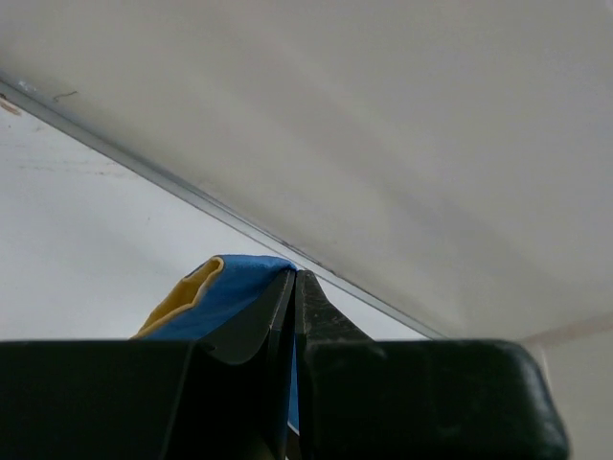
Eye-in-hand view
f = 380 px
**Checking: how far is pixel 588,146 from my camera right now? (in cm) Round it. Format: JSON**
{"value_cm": 48}

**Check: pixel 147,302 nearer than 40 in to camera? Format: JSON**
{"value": true}

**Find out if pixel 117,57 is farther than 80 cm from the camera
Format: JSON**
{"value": false}

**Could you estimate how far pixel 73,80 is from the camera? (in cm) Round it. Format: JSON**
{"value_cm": 53}

